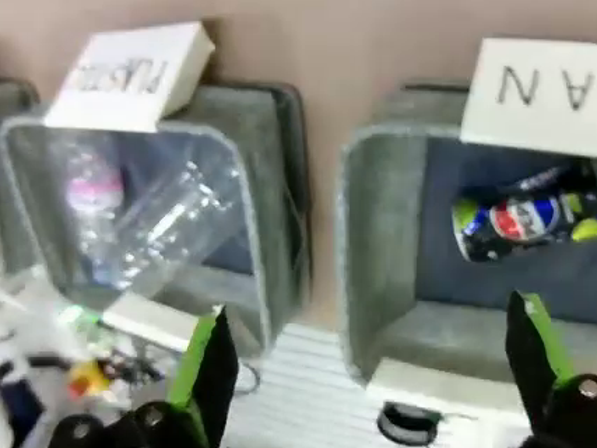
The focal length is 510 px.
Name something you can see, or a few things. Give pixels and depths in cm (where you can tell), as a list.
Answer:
- dark blue-black can (531, 213): 31.9 cm
- grey basket (369, 231)

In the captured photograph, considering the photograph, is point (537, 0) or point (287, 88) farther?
point (287, 88)

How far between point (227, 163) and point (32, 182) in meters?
0.215

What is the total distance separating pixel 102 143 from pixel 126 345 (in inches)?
18.69

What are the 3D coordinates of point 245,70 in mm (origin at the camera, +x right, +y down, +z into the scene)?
(-46, -127, 413)

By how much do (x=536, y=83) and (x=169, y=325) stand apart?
38.7 centimetres

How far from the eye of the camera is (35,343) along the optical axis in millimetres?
755

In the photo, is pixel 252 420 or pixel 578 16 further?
pixel 252 420

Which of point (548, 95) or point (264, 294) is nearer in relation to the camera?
point (548, 95)

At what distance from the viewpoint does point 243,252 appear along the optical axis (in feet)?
1.636

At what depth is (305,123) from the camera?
0.414 meters

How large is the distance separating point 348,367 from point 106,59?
318mm

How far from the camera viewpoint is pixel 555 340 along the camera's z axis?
108 mm

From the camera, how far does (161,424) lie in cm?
9.8

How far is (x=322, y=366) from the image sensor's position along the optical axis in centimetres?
74.9

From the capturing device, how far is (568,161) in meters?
0.333

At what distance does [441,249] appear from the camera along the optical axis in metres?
0.406

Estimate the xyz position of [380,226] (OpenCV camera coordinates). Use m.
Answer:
(0.064, 0.002, 0.391)
